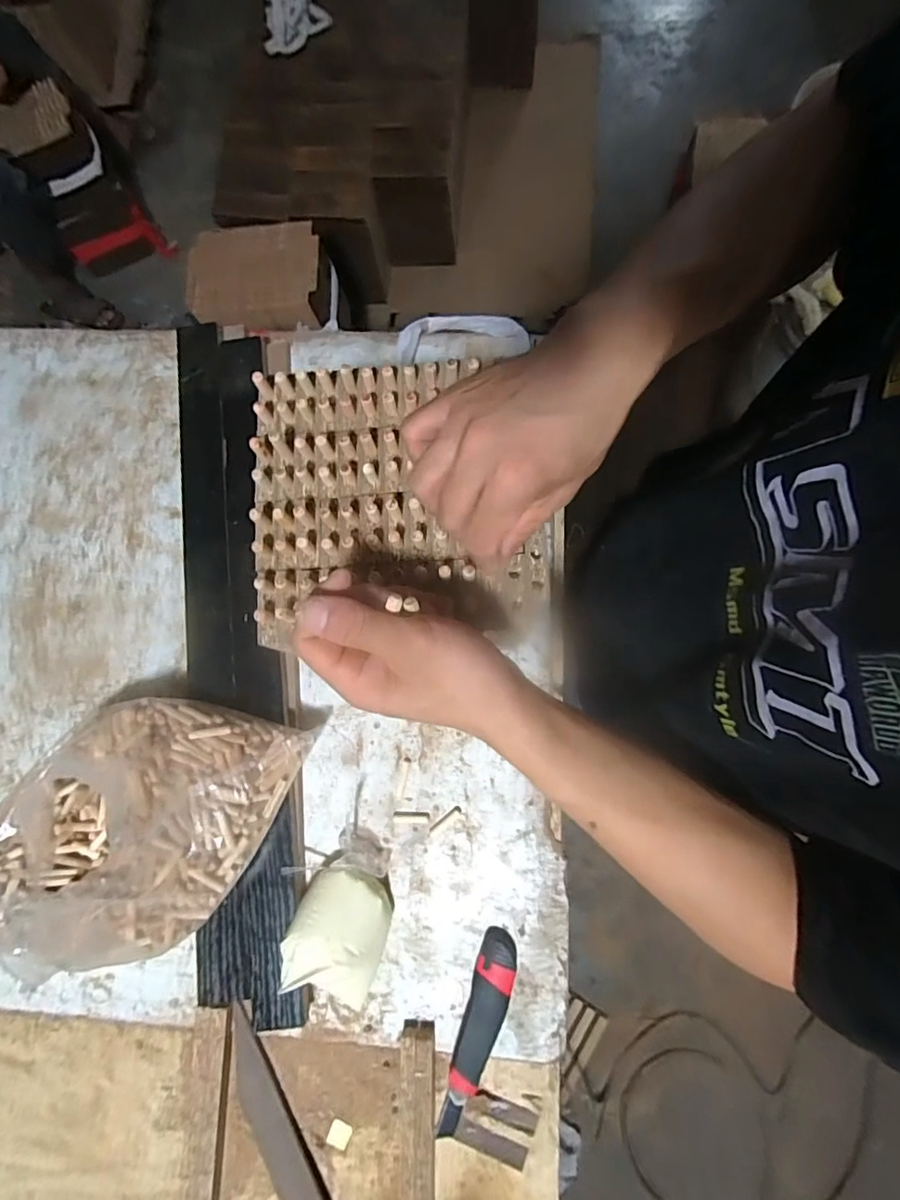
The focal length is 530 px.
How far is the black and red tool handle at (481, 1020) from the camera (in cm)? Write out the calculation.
Endpoints: (505, 930), (452, 1137)
Actual span ≈ 21.3 cm
Apparent span = √((505 − 452)² + (1137 − 930)²) = 214 px
Depth = focal length × actual span / apparent span = 530 × 21.3 / 214 = 52.8 cm
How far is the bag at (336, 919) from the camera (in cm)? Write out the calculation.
Endpoints: (371, 832), (317, 990)
Actual span ≈ 16.7 cm
Apparent span = √((371 − 317)² + (990 − 832)²) = 167 px
Depth = focal length × actual span / apparent span = 530 × 16.7 / 167 = 53.0 cm
